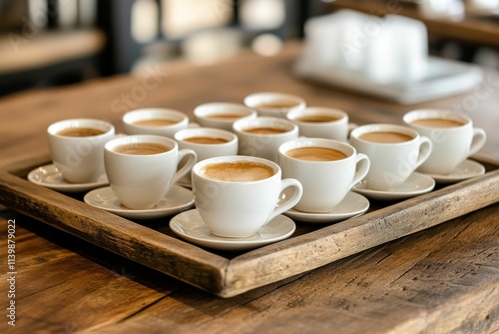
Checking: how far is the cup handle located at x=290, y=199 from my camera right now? 1.25 metres
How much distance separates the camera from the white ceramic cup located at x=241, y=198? 1.20 metres
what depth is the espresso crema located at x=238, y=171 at 1.25 metres
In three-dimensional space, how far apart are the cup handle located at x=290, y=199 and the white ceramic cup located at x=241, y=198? 0.07 metres
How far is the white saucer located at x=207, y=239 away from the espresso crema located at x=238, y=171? 0.09 metres
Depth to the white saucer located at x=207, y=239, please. 1.20 metres
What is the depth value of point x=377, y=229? 1.24 metres
